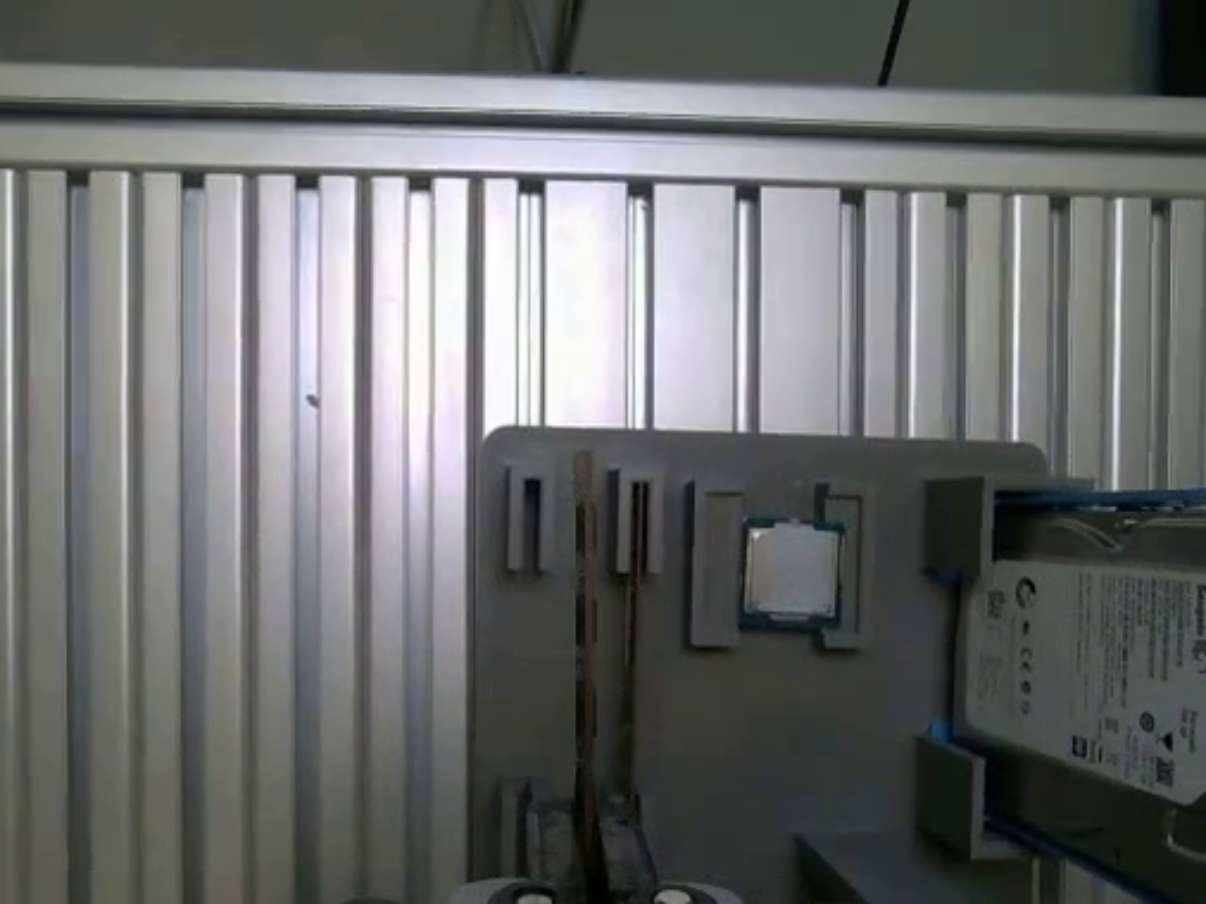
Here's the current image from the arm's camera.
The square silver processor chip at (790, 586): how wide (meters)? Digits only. 0.033
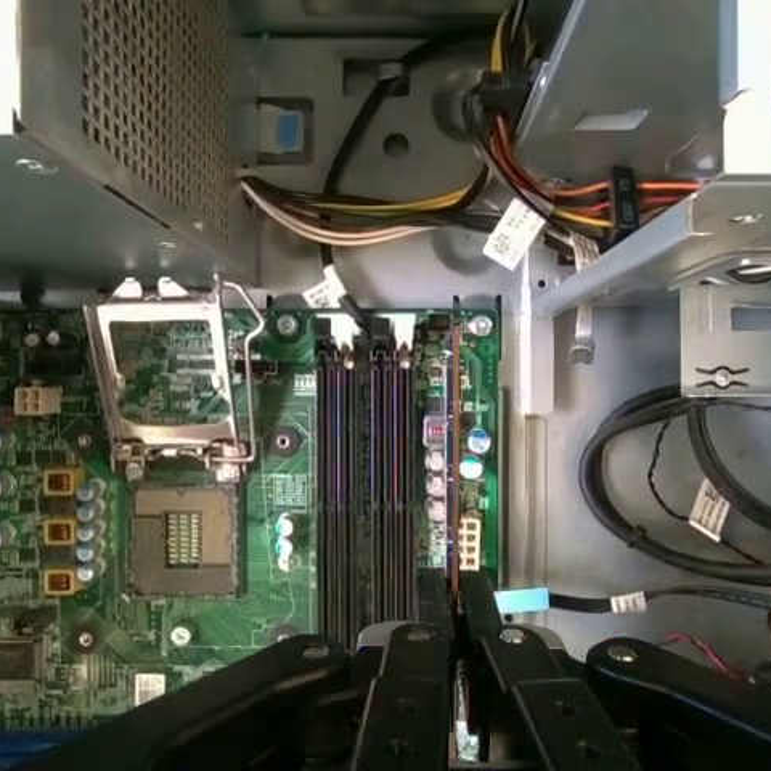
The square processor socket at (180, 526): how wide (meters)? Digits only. 0.039
